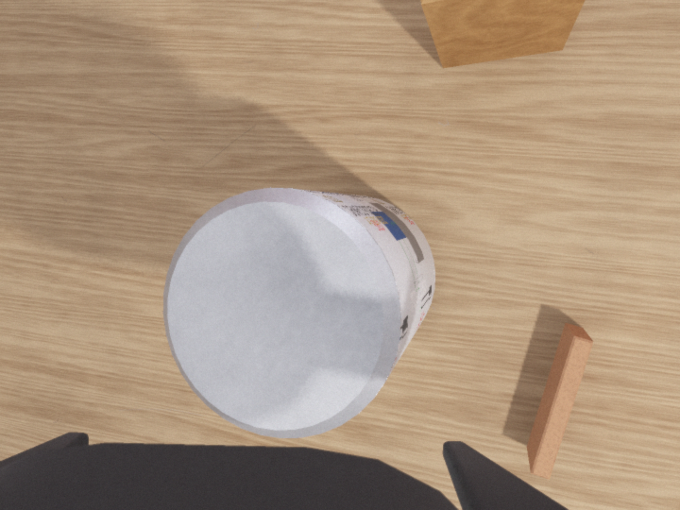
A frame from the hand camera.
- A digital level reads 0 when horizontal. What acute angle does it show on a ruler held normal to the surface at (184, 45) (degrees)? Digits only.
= 90
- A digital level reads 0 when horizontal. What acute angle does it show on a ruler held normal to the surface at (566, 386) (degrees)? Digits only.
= 89
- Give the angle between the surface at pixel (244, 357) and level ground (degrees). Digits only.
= 0
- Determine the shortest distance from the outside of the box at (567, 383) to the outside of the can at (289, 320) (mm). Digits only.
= 57
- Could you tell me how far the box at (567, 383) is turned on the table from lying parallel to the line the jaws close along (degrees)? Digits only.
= 77
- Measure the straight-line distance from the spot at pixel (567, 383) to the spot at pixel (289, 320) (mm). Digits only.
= 123
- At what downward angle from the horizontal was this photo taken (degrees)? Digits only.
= 74
